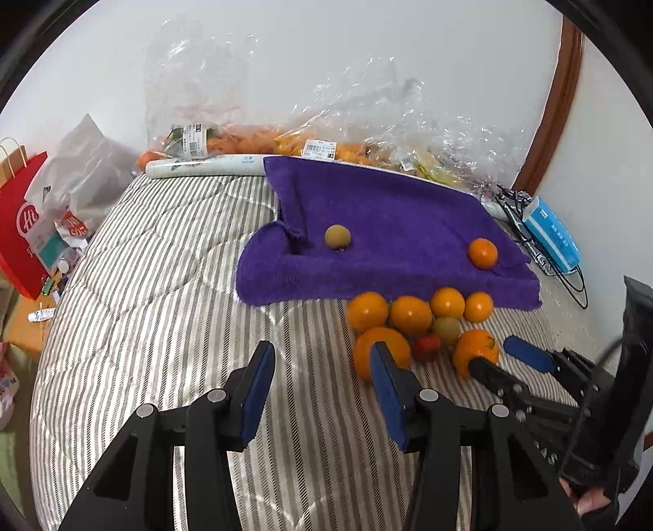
Question: If a person has spotted the orange at 482,252, is looking rightward in the picture the right advice for finding the small green-brown fruit at 337,237?
Answer: no

Question: Looking at a see-through print of this image from the printed side, is the orange at 482,252 to the right or left of the small green-brown fruit at 337,237?
Answer: right

